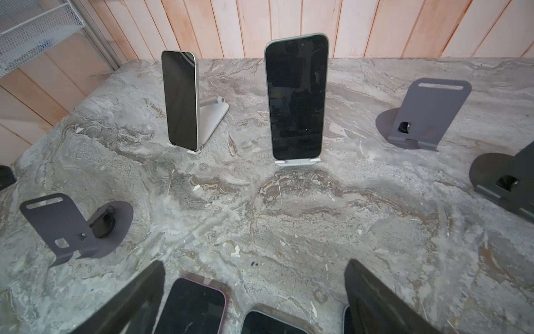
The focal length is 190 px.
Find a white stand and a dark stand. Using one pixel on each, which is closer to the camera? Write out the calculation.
White stand: pixel (295, 161), depth ≈ 28.5 cm
Dark stand: pixel (412, 125), depth ≈ 25.6 cm
Compare the depths: 25.6 < 28.5
Closer to the camera: dark stand
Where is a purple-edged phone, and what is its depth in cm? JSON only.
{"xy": [193, 311], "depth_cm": 20.7}
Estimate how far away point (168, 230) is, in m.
0.27
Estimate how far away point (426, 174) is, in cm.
25.2
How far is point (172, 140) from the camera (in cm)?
34.9
